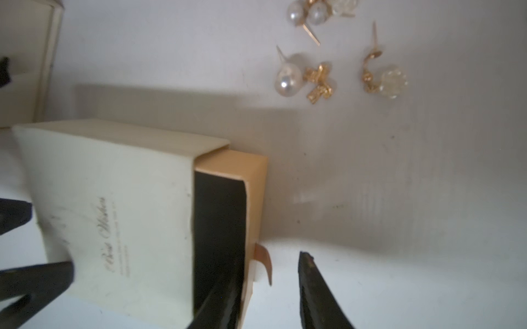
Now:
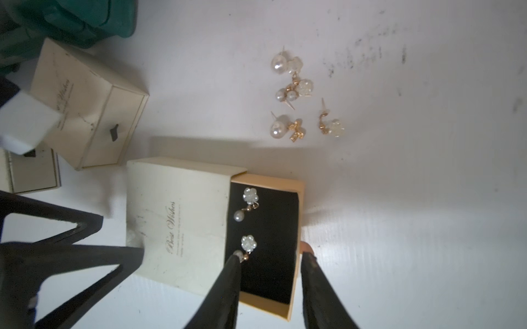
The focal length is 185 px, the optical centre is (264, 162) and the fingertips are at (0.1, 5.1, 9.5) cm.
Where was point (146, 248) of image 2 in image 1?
[75, 262]
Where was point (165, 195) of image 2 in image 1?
[86, 185]
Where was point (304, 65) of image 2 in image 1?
out of view
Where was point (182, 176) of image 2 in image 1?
[111, 156]
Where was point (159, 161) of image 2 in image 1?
[76, 128]
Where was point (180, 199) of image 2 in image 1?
[113, 194]
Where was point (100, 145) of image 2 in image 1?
out of view
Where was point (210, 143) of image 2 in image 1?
[171, 98]
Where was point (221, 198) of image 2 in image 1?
[179, 196]
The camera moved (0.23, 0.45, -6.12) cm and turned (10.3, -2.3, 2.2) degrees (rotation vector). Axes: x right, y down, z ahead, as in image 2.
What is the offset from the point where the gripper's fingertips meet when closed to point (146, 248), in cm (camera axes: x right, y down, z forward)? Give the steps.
Match in image 1: (75, 262)
Lens distortion: small
With the camera's turn undone = (75, 262) rotated by (-10.3, 2.3, -2.2) degrees = (72, 313)
Shift in x = 72 − 146 = -74 px
Pixels from centre = 72 − 264 = -192 px
Depth = (focal length × move right − pixels from centre × move ahead) / shift = (185 × 0.23 − (-192) × (-6.12)) / (-74) = (42.55 − 1175.04) / (-74) = -1132.49 / (-74) = 15.3 cm
Right of the camera ≈ -9.8 cm
Down from the camera ≈ 6.7 cm
From the fingertips = (right, down, depth) − fingertips = (-9.8, 6.7, 15.3) − (0.1, 5.1, 9.5) = (-9.9, 1.6, 5.8) cm
Would the fingertips close on that exact spot? no
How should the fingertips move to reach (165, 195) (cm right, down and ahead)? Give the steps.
Match in image 1: (86, 185)
Lens distortion: small
With the camera's turn undone = (86, 185) rotated by (-10.3, 2.3, -2.2) degrees = (94, 225)
Shift in x = 94 − 165 = -71 px
Pixels from centre = 94 − 264 = -170 px
Depth = (focal length × move right − pixels from centre × move ahead) / shift = (185 × 0.23 − (-170) × (-6.12)) / (-71) = (42.55 − 1040.4) / (-71) = -997.85 / (-71) = 14.1 cm
Right of the camera ≈ -7.6 cm
Down from the camera ≈ 2.3 cm
From the fingertips = (right, down, depth) − fingertips = (-7.6, 2.3, 14.1) − (0.1, 5.1, 9.5) = (-7.7, -2.8, 4.6) cm
Would the fingertips close on that exact spot? no
